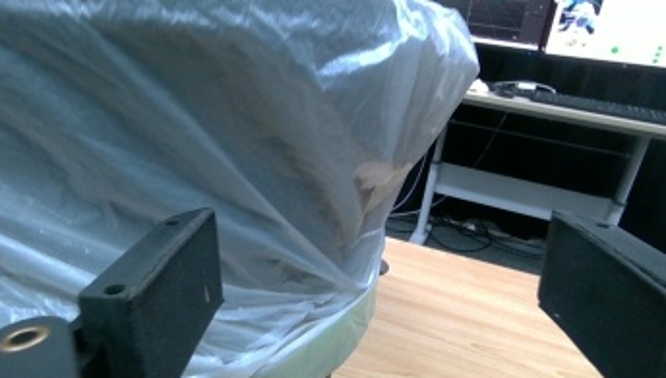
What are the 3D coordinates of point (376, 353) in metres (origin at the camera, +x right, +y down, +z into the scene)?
(0.038, 0.144, 0.361)

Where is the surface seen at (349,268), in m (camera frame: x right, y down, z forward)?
(0.007, 0.033, 0.176)

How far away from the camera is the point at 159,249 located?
0.250 feet

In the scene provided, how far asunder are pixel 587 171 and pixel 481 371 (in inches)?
64.21

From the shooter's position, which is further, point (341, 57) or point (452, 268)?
point (452, 268)

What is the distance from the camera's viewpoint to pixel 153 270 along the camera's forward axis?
0.229ft

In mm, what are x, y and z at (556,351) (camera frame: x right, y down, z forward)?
(212, 154, 386)

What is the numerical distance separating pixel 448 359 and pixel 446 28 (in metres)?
0.307

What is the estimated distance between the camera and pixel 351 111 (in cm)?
12.9

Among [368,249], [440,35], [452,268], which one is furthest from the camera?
[452,268]

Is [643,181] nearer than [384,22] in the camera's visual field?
No

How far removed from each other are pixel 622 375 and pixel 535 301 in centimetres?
43.8

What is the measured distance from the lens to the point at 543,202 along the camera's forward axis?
169.6 cm

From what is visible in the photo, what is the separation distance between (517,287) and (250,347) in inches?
16.96

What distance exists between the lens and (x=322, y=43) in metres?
0.118

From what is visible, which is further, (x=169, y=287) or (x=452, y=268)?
(x=452, y=268)

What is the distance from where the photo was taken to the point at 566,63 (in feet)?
5.597

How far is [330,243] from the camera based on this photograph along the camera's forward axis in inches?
6.37

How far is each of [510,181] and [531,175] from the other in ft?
0.467

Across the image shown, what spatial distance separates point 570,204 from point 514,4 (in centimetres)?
80.5

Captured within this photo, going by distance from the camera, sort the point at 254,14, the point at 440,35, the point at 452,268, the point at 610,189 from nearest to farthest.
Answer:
1. the point at 254,14
2. the point at 440,35
3. the point at 452,268
4. the point at 610,189

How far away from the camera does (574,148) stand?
5.536ft

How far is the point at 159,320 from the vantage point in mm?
70
